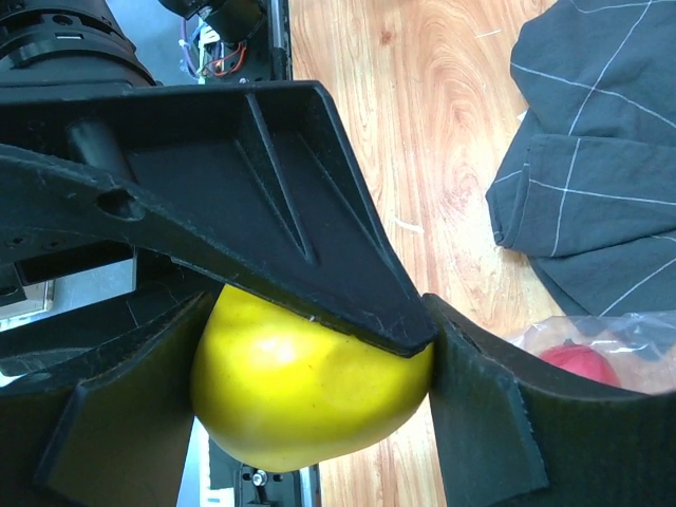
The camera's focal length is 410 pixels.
[request] Okay so which is closer to the fingers, the yellow fruit seen at [292, 395] or the red fruit seen at [578, 359]?
[reply] Pretty sure it's the yellow fruit.
[request] What left-right shift would put the TCP in line with the grey checked cloth seen at [581, 195]?
[reply] Approximately 18.8 cm to the right.
[request] How far is the grey checked cloth seen at [581, 195] beyond where the jaws currently end, along the gripper axis?
[reply] It's 14.4 cm.
